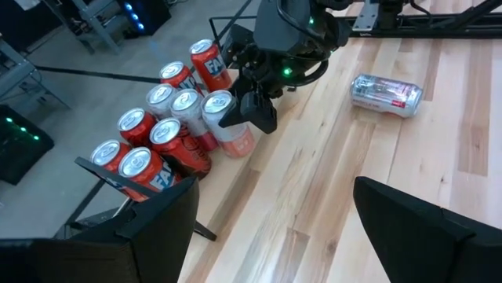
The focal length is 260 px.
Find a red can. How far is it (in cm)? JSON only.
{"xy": [136, 121], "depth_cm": 44.4}
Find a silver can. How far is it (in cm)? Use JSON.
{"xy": [386, 95], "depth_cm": 47.9}
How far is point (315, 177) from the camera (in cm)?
47.6
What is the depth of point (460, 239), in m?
0.06
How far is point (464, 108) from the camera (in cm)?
47.5
